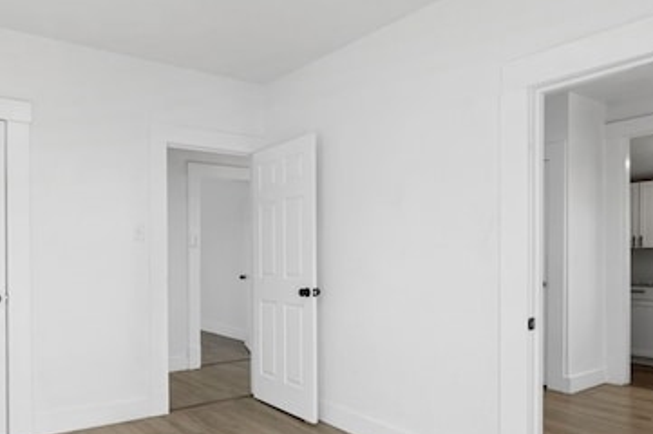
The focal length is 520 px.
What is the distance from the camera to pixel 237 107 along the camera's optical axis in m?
4.46

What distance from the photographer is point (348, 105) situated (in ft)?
12.6

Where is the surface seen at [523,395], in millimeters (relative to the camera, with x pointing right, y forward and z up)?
(952, 2691, -888)

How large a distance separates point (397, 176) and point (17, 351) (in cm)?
271

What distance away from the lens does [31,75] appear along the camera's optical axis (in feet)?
11.0

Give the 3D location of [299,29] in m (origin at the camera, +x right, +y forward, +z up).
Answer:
(-0.20, 3.60, 1.22)

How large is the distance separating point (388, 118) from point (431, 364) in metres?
1.56

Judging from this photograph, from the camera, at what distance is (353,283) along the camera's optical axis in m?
3.69

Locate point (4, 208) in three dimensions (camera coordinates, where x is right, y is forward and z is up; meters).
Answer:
(-2.09, 3.15, 0.06)

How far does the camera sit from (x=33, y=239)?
3.25m

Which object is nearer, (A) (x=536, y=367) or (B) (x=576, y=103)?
(A) (x=536, y=367)

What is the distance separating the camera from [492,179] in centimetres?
294

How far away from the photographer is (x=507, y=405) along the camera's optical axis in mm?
2746

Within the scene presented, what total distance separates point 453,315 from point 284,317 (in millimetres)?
1413

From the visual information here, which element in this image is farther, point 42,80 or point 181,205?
point 181,205

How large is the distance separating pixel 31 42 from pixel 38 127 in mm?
568

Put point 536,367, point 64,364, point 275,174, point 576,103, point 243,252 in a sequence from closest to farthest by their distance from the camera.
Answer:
point 536,367 → point 64,364 → point 275,174 → point 576,103 → point 243,252

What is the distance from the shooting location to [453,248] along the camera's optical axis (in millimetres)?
3087

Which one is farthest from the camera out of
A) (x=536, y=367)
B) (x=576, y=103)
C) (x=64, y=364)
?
(x=576, y=103)

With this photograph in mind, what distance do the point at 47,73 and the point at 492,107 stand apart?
283 centimetres

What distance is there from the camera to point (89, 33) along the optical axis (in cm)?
341

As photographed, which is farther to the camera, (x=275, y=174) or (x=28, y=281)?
(x=275, y=174)

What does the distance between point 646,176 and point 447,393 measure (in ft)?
18.8
